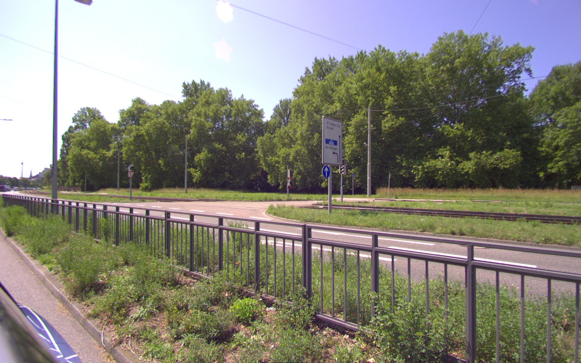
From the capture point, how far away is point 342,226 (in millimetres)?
12065

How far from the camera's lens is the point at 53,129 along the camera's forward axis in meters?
11.3

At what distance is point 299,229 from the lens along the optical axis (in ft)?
37.6

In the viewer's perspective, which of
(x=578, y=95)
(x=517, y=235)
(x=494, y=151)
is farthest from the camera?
(x=578, y=95)

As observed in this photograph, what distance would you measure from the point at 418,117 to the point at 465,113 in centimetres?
582

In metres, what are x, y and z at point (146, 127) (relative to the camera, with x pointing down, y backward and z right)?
(-11.75, -69.19, -31.98)

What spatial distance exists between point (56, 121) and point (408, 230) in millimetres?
13495

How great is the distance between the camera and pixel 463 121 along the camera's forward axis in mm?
41324

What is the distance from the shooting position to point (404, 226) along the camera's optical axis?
1073cm

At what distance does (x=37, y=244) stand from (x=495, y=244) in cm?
1163

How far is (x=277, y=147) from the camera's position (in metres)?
53.6

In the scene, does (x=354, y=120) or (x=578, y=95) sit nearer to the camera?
(x=354, y=120)

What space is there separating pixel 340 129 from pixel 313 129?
111ft

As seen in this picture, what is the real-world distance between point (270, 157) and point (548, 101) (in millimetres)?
53792

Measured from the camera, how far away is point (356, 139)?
139 ft

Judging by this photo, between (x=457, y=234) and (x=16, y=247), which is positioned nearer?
(x=16, y=247)

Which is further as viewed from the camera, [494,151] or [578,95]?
[578,95]

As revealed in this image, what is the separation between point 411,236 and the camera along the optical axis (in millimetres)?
9820

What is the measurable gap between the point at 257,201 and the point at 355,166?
64.8 feet

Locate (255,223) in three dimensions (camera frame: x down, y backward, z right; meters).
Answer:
(1.85, -13.34, -1.36)

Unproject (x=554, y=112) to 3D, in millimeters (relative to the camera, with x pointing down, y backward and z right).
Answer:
(-11573, -53021, 47235)

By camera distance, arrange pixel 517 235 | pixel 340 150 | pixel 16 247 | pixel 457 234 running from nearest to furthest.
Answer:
pixel 16 247 → pixel 517 235 → pixel 457 234 → pixel 340 150

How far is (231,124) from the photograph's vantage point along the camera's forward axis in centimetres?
6721
